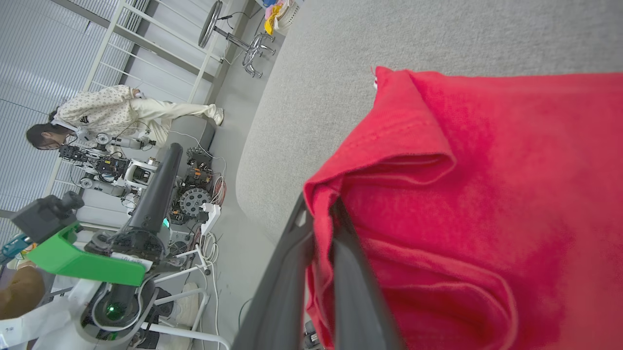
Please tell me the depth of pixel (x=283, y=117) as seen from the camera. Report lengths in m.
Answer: Roughly 0.378 m
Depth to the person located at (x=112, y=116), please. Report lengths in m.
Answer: Roughly 1.718 m
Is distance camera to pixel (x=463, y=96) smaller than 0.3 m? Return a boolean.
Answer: True
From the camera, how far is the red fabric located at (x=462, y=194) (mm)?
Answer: Roughly 116 mm
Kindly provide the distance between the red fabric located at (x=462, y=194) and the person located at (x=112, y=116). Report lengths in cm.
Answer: Roughly 225.8 cm
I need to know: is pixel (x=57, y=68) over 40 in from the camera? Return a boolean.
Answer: True
